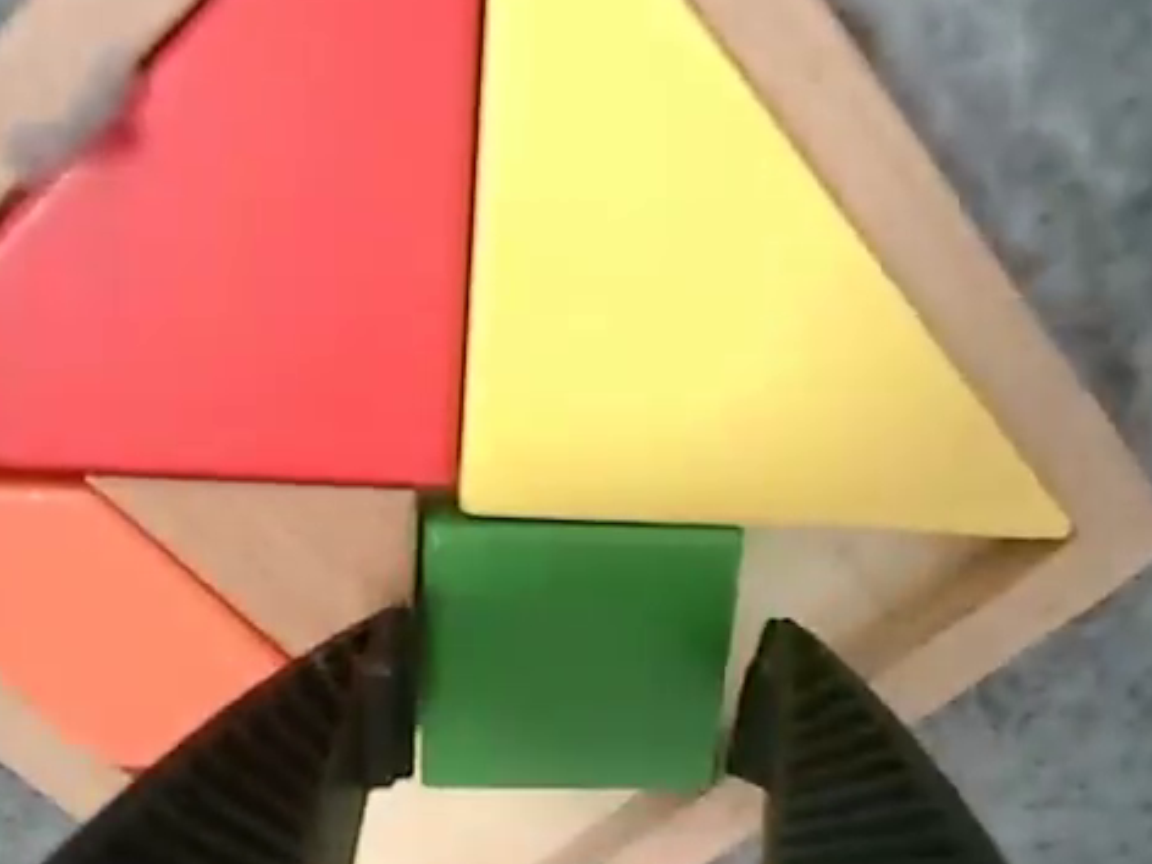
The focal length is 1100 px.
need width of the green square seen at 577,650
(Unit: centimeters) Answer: 3.5 cm.
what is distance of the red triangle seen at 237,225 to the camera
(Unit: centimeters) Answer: 10.9 cm.
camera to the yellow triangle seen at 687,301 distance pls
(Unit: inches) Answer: 4.4 in.
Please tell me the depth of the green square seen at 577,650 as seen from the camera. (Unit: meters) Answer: 0.126 m.
